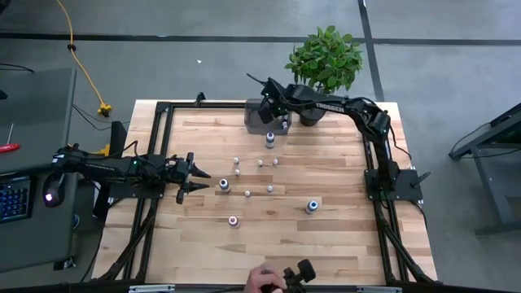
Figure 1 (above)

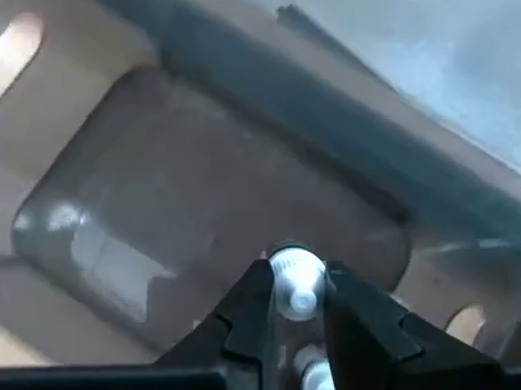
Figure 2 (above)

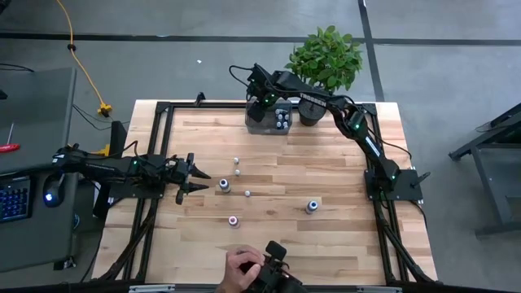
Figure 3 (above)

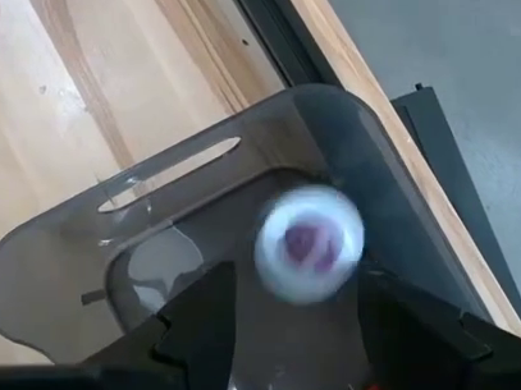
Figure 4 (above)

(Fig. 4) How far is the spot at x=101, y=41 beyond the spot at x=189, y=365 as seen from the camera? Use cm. Approximately 15.9 centimeters
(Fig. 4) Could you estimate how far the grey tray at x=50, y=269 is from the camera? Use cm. Approximately 15.9 centimeters
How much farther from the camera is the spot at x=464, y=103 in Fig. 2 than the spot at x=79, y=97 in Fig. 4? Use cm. 93.6 centimeters
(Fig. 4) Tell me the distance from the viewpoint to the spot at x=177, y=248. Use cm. Approximately 20.6 centimeters
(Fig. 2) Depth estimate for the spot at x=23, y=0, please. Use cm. Approximately 21.8 centimeters
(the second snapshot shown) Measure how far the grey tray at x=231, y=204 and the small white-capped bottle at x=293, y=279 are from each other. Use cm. Approximately 10.8 centimeters
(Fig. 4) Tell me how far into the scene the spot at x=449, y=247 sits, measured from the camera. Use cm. Approximately 19.9 centimeters
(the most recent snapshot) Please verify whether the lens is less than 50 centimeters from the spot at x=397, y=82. No
